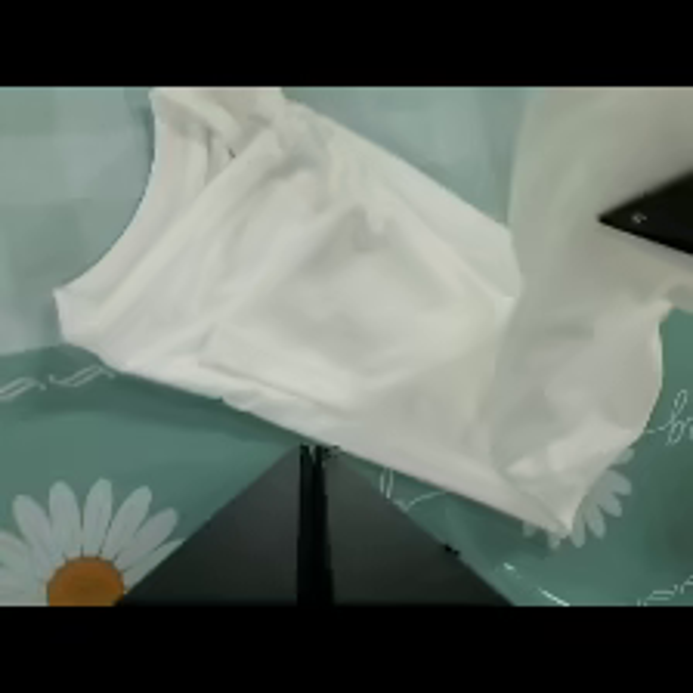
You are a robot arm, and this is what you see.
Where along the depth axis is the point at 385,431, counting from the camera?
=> 44.8 centimeters
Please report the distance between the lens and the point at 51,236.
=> 38.9 centimeters
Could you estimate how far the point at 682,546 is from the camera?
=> 52.4 centimeters
